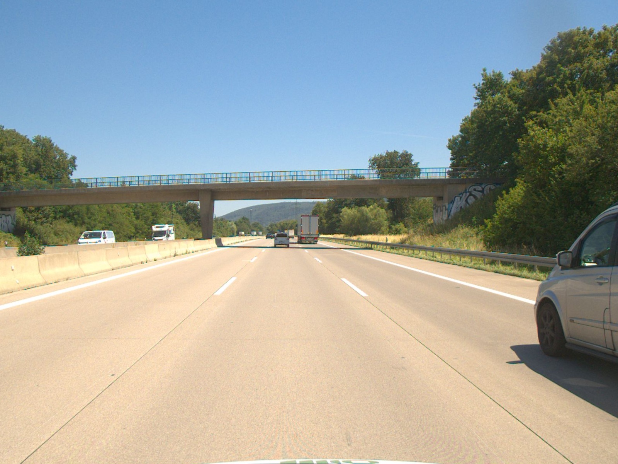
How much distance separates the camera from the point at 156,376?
666 cm

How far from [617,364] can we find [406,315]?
212 inches

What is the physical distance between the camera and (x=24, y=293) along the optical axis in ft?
50.4

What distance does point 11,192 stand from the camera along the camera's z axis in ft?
227

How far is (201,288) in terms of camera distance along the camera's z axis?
17.1m

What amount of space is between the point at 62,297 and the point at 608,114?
2342 cm

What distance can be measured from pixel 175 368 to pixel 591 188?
25414 mm

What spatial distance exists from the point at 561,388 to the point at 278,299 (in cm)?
874

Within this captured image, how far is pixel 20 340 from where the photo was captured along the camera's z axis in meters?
8.69

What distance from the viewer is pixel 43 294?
1511 centimetres

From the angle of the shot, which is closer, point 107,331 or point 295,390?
point 295,390

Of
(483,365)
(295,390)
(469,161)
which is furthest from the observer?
(469,161)

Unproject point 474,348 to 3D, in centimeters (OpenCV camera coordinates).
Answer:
(222, 149, 841)

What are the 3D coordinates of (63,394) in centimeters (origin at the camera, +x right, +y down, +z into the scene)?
(-231, 146, 584)

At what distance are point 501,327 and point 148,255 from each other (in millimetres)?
24672

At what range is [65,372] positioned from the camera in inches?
268

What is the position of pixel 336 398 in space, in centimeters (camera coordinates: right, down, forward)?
(26, 149, 588)

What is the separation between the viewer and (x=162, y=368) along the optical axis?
7.02 m

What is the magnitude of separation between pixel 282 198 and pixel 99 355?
5828 cm

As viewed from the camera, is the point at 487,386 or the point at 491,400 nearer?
the point at 491,400

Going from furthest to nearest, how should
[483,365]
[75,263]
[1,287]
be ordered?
1. [75,263]
2. [1,287]
3. [483,365]

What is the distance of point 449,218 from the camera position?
59.3 metres

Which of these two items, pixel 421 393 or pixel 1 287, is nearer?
pixel 421 393
